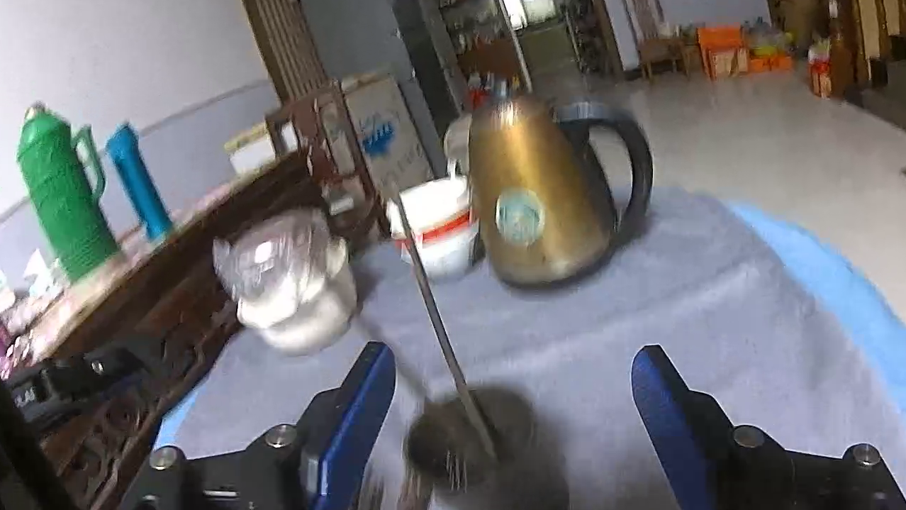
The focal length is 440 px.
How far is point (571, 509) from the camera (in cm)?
25.2
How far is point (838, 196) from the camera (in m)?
1.405
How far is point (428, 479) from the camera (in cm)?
20.5
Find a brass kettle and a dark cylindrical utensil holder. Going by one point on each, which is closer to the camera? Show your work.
Brass kettle: pixel (538, 182), depth ~ 43.8 cm
Dark cylindrical utensil holder: pixel (515, 499), depth ~ 20.5 cm
Comparison: 20.5 < 43.8
Closer to the camera: dark cylindrical utensil holder
